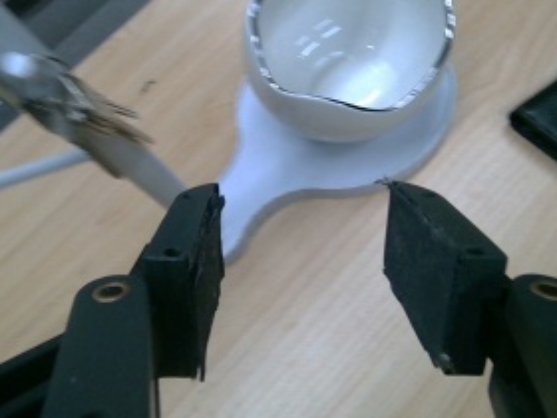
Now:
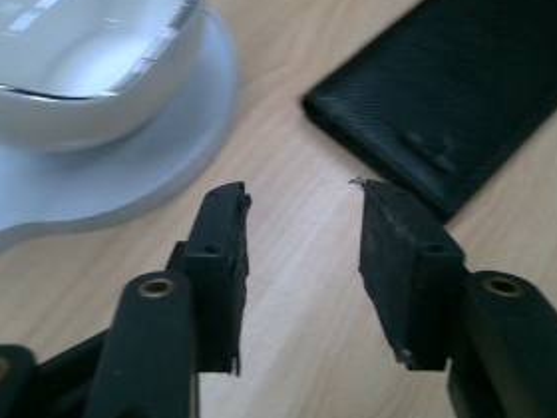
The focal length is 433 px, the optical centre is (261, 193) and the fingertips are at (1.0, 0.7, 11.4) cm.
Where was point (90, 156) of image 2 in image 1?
[348, 145]
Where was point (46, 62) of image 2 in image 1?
[315, 74]
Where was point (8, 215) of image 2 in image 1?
[294, 182]
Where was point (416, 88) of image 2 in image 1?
out of view
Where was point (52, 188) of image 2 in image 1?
[320, 166]
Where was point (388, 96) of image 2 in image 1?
out of view
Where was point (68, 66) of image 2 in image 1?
[330, 78]
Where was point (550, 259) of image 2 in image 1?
out of view
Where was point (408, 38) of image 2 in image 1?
out of view
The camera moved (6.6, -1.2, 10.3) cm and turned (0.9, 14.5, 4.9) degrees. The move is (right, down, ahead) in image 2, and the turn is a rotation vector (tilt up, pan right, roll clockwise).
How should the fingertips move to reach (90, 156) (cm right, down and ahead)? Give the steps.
Same point in image 1: (348, 145)
Lens distortion: small
Without the rotation = (348, 145) rotated by (-0.9, -14.5, -4.9) degrees = (233, 150)
Parallax in x = 233 - 90 = 143 px
Pixels from centre = 233 - 261 = -28 px
Depth = (focal length * move right - pixels from centre * move ahead) / parallax = (433 * 6.6 - (-28) * 10.3) / 143 = (2857.8 - (-288.4)) / 143 = 3146.2 / 143 = 22.0 cm
Right of the camera = (x - centre x) * depth / focal length = (90 - 261) * 22.0 / 433 = -8.7 cm
Down from the camera = (y - centre y) * depth / focal length = (156 - 193) * 22.0 / 433 = -1.9 cm
From the fingertips = (right, down, depth) - fingertips = (-8.7, -1.9, 22.0) - (1.0, 0.7, 11.4) = (-9.7, -2.6, 10.6) cm
Between the fingers? no
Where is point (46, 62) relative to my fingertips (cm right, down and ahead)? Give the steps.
Same point in image 1: (315, 74)
Lens distortion: small
Without the rotation = (315, 74) rotated by (-0.9, -14.5, -4.9) degrees = (195, 81)
Parallax in x = 195 - 46 = 149 px
Pixels from centre = 195 - 261 = -66 px
Depth = (focal length * move right - pixels from centre * move ahead) / parallax = (433 * 6.6 - (-66) * 10.3) / 149 = (2857.8 - (-679.8)) / 149 = 3537.6 / 149 = 23.7 cm
Right of the camera = (x - centre x) * depth / focal length = (46 - 261) * 23.7 / 433 = -11.8 cm
Down from the camera = (y - centre y) * depth / focal length = (62 - 193) * 23.7 / 433 = -7.2 cm
From the fingertips = (right, down, depth) - fingertips = (-11.8, -7.2, 23.7) - (1.0, 0.7, 11.4) = (-12.8, -7.9, 12.3) cm
Between the fingers? no
